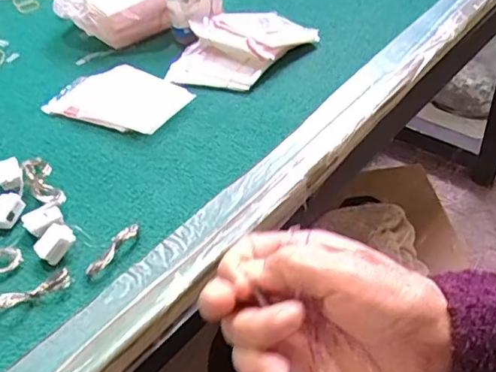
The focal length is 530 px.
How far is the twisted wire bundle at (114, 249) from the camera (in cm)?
40.9
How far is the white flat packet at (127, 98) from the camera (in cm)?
54.6
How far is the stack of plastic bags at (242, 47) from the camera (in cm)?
59.3
